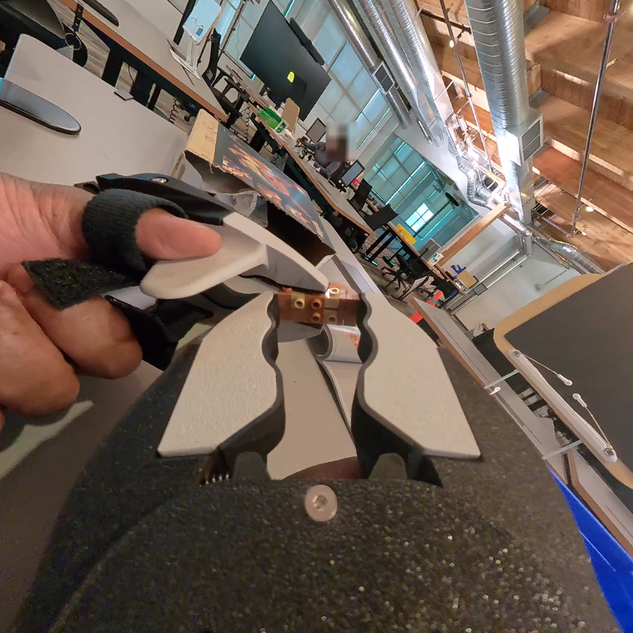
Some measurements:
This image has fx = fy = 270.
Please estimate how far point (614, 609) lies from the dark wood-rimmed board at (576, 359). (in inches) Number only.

13.5

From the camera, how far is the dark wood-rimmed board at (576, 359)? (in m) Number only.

0.495

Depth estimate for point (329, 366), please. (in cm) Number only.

35.4

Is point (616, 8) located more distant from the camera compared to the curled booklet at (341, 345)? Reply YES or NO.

YES

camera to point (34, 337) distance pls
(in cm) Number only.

9.6

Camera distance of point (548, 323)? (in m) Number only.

0.537

